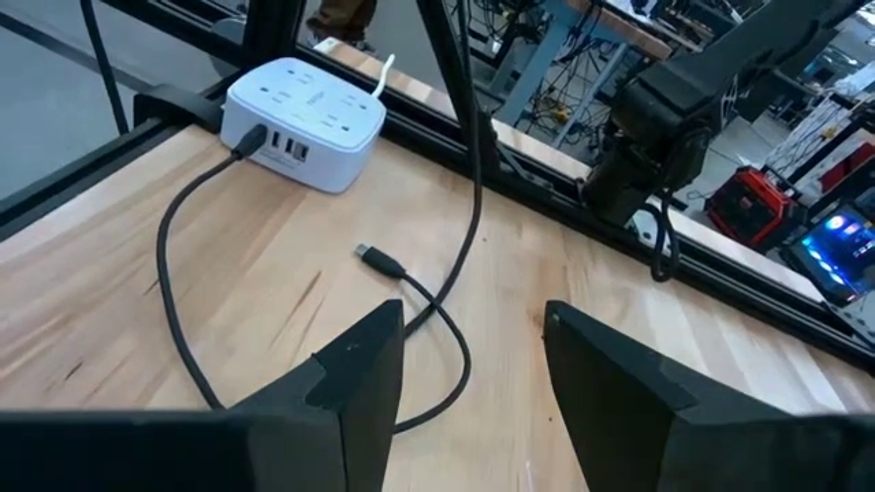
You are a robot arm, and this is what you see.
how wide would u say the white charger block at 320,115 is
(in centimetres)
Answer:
About 9.9 cm.
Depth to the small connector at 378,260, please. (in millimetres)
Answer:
287 mm, roughly.
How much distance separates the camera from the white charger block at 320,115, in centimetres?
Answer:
I'd say 31.5 cm.
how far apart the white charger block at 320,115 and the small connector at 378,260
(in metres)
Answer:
It comes to 0.114 m.
